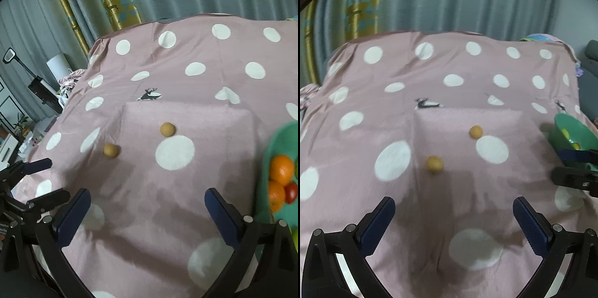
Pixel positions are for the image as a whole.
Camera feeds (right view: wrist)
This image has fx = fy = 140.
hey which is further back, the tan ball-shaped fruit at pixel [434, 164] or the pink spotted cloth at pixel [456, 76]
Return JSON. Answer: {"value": "pink spotted cloth"}
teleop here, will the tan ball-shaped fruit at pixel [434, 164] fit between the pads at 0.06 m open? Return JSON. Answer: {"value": true}
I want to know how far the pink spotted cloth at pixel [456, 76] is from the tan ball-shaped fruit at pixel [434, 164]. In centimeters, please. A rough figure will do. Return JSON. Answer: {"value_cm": 39}
